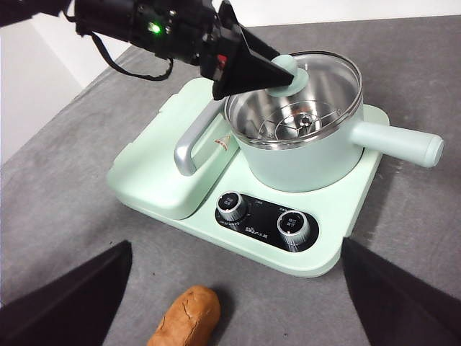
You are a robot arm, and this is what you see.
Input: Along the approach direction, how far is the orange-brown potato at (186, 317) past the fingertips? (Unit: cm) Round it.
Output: About 16 centimeters.
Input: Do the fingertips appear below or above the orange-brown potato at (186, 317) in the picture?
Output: Above.
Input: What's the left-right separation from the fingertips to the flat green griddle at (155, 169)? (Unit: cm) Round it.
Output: Left 11 centimeters.
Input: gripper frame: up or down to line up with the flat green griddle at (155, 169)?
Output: Down.
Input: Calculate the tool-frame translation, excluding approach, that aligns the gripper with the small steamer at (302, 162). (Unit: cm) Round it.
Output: Right 7 centimeters, then down 4 centimeters.
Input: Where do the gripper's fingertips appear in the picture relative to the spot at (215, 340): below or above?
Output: Above.
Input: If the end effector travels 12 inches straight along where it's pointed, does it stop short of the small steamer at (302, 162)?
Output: No.
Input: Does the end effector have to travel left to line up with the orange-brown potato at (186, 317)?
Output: Yes.
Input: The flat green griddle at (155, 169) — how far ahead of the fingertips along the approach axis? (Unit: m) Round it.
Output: About 0.32 meters.
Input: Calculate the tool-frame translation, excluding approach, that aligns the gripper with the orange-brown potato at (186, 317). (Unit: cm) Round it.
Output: Left 5 centimeters, then down 20 centimeters.
